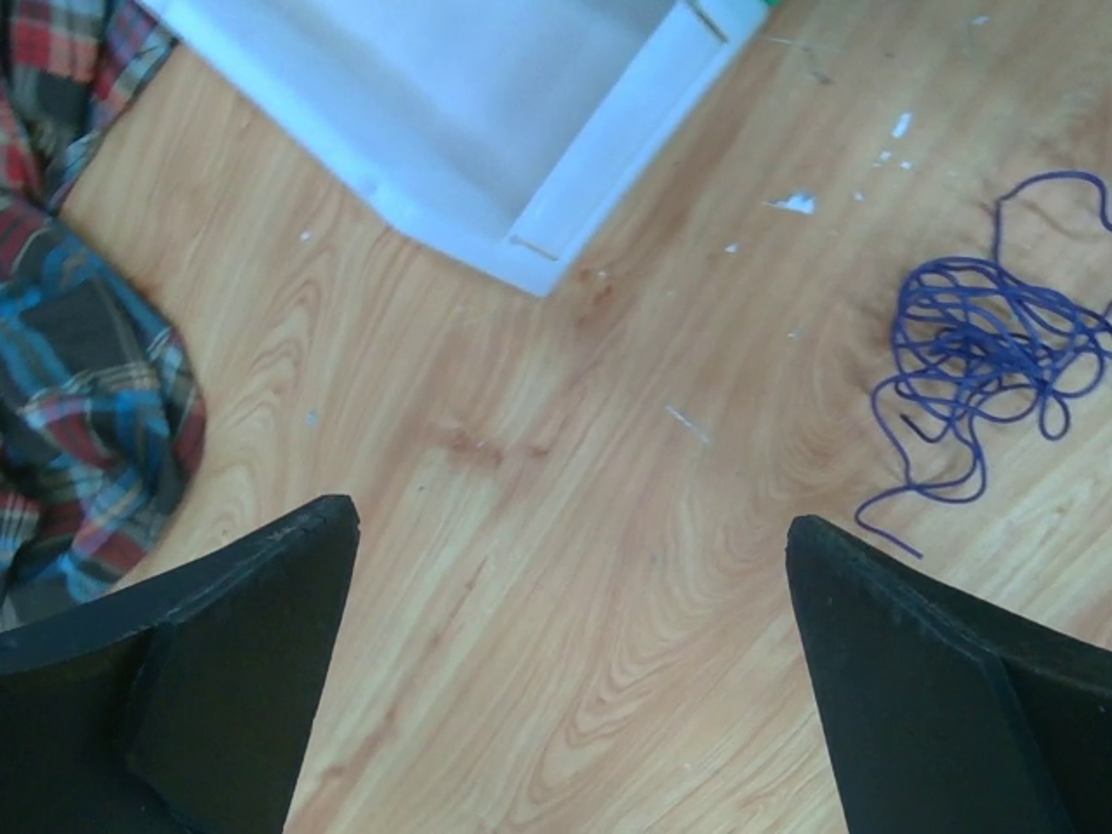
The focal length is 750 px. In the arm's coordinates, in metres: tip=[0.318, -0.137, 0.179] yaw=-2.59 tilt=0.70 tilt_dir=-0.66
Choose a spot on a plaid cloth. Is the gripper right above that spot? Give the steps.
Plaid cloth: at (14, 412)
Where the gripper would land: (690, 385)
Offset right in the image ≈ -0.322 m
Offset up in the image ≈ -0.026 m
Image right, in the arm's axes = (cos(yaw), sin(yaw)) = (cos(-2.59), sin(-2.59)) = (-0.852, -0.524)
Image up, in the arm's axes = (-sin(yaw), cos(yaw)) = (0.524, -0.852)
Move = offset right × image right + offset up × image up = -0.322 × (-0.852, -0.524) + (-0.026) × (0.524, -0.852) = (0.261, 0.191) m
Target = tip + move = (0.318, -0.137) + (0.261, 0.191) = (0.579, 0.054) m
Length of the move = √(0.261² + 0.191²) = 0.323 m
Lined up (within 0.02 m)? 0.323 ≥ 0.02, so no
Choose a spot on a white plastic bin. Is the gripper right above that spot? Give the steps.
White plastic bin: at (490, 112)
Where the gripper would land: (690, 385)
Offset right in the image ≈ -0.081 m
Offset up in the image ≈ 0.105 m
Image right, in the arm's axes = (cos(yaw), sin(yaw)) = (cos(-2.59), sin(-2.59)) = (-0.852, -0.524)
Image up, in the arm's axes = (-sin(yaw), cos(yaw)) = (0.524, -0.852)
Move = offset right × image right + offset up × image up = -0.081 × (-0.852, -0.524) + 0.105 × (0.524, -0.852) = (0.124, -0.047) m
Target = tip + move = (0.318, -0.137) + (0.124, -0.047) = (0.442, -0.184) m
Length of the move = √(0.124² + (-0.047)²) = 0.133 m
Lined up (within 0.02 m)? 0.133 ≥ 0.02, so no
